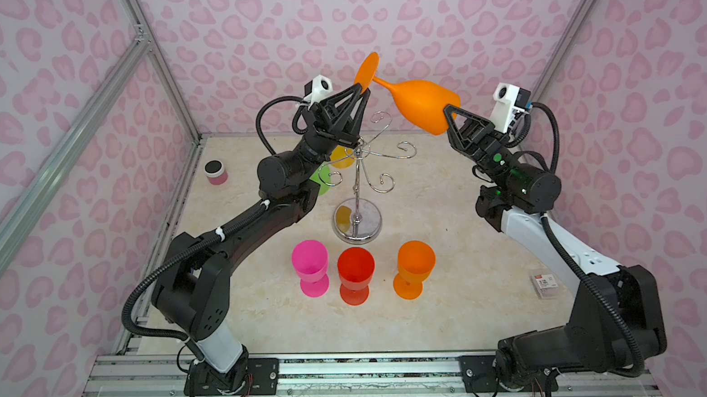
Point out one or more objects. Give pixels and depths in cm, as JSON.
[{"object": "pink plastic wine glass", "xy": [310, 259], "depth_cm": 79.3}, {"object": "red plastic wine glass", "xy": [355, 268], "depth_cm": 78.5}, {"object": "aluminium base rail", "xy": [436, 383], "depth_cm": 74.1}, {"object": "small clear red packet", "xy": [546, 285], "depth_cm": 85.0}]
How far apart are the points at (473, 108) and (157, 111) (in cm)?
104.3
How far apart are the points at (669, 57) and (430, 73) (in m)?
0.549
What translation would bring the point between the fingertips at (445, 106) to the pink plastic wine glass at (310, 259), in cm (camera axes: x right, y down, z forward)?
-24.5, 32.0, 23.0
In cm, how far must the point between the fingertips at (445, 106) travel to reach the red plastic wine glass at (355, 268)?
42.7
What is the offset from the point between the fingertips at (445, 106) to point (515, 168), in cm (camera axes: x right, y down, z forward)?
12.1, 10.3, 0.8
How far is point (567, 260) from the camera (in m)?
0.457
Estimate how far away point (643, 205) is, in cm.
77.9
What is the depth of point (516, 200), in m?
0.579
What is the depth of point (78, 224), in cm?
73.6
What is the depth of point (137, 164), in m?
0.940
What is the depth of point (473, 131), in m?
0.571
